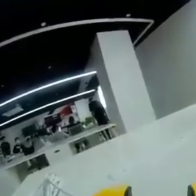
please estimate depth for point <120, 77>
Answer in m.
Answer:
~2.82 metres
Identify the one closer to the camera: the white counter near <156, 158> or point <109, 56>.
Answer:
the white counter near <156, 158>
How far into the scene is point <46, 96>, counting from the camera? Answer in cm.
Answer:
~511 centimetres
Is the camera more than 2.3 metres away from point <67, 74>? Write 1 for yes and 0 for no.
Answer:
1
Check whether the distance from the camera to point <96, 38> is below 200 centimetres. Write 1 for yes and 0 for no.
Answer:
0
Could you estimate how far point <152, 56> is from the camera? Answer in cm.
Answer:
~342 centimetres
